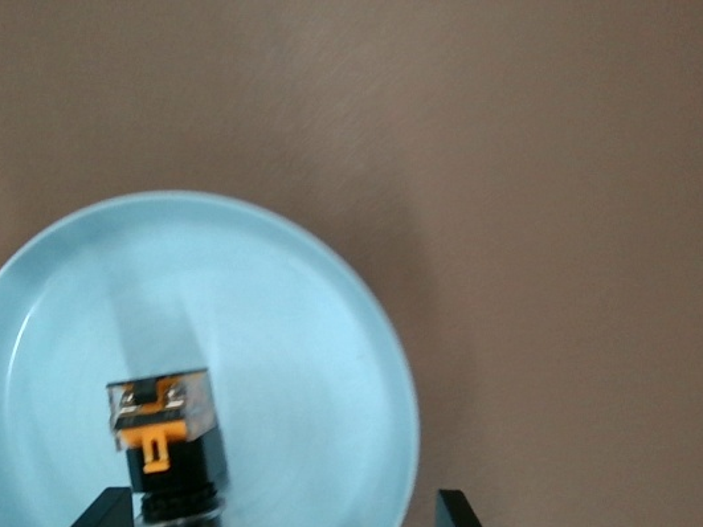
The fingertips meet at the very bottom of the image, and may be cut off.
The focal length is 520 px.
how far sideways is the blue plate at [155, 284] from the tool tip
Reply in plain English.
To be in line with the blue plate at [155, 284], the fingertips should slide 5.5cm to the left.

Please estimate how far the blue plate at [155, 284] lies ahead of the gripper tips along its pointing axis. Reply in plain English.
Depth-wise, along the approach, the blue plate at [155, 284] lies in front of the fingers by 5.0cm.

